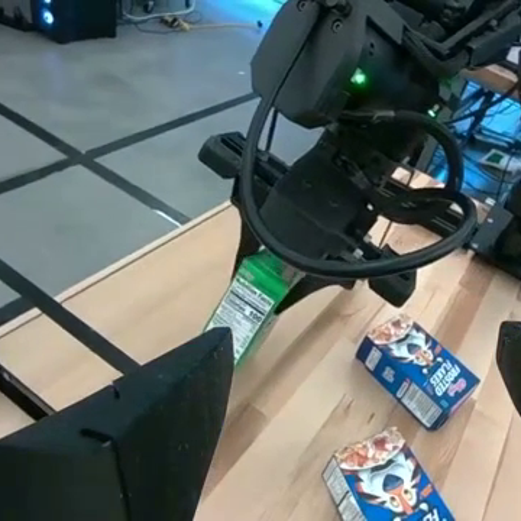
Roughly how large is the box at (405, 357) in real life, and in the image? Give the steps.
Physical span ≈ 12.2 cm
Endpoints: (374, 328), (457, 408)
Span in the image = √((457 − 374)² + (408 − 328)²) = 115 px
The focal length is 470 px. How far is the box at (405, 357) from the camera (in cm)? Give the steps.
Depth = focal length × physical span ÷ span in the image = 470 × 12.2 ÷ 115 = 49.9 cm
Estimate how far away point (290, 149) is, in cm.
273.9
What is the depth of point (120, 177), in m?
2.097
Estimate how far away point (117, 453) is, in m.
0.061
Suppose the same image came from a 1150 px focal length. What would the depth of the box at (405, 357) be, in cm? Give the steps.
Depth = focal length × physical span ÷ span in the image = 1150 × 12.2 ÷ 115 = 122.0 cm
